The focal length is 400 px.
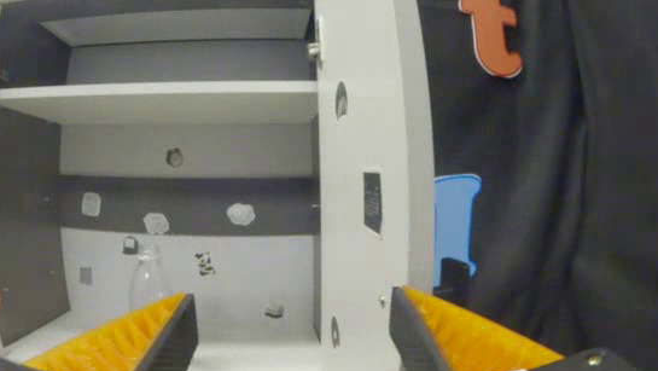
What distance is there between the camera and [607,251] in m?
0.757

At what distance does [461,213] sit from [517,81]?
1.288 feet

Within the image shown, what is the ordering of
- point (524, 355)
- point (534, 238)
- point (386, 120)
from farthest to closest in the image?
point (534, 238) → point (386, 120) → point (524, 355)

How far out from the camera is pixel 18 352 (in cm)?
38.8

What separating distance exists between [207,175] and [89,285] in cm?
35.2

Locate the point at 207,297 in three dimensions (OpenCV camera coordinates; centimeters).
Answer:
(-22.3, 24.8, 68.4)

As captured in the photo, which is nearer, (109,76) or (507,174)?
(109,76)

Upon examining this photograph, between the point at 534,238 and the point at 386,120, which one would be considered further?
the point at 534,238

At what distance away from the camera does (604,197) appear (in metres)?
0.786

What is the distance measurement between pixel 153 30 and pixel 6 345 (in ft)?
2.106

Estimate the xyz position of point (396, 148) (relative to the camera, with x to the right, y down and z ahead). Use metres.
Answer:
(0.037, -0.022, 0.207)

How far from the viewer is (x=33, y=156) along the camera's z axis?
1.688 feet

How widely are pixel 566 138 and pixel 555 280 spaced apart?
40.6 centimetres

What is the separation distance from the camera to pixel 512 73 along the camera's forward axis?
0.841 meters

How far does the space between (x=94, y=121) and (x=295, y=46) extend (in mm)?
401

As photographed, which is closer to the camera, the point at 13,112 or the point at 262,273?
the point at 13,112

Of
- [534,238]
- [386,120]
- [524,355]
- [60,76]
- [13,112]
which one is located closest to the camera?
[524,355]

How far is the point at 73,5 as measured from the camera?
40.9 cm

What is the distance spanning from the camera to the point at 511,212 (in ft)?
2.781

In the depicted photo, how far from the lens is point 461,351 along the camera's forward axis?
10.7 cm

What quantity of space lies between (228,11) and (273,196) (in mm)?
375

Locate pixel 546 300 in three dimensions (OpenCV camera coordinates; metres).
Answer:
(0.568, 0.356, 0.863)

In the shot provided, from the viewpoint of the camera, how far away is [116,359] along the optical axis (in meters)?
0.095
